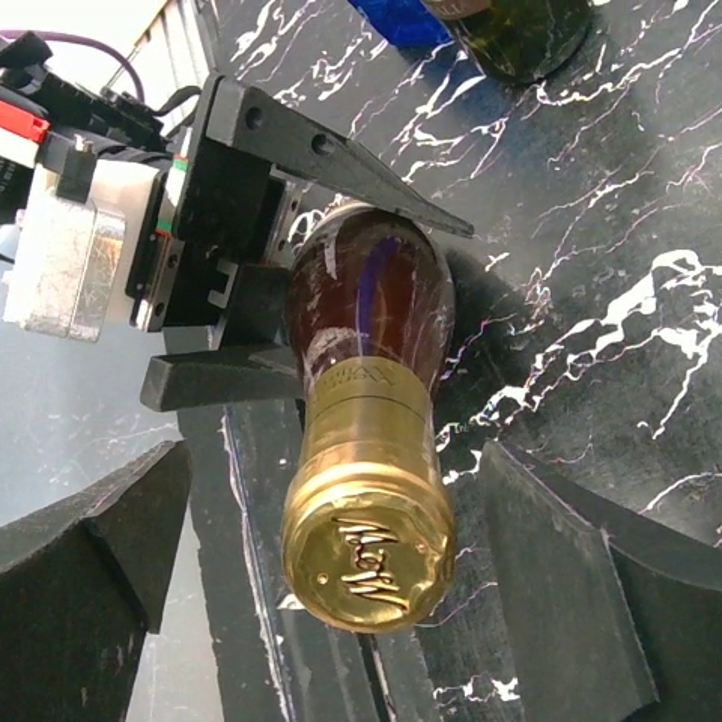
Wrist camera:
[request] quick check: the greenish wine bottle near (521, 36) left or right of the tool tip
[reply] right
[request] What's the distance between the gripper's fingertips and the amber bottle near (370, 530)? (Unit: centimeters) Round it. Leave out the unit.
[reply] 5
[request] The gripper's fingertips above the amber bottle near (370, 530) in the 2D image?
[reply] yes
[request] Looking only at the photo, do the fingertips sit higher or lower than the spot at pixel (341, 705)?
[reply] higher
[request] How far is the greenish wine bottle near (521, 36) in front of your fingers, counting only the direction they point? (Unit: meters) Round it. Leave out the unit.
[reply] 0.29
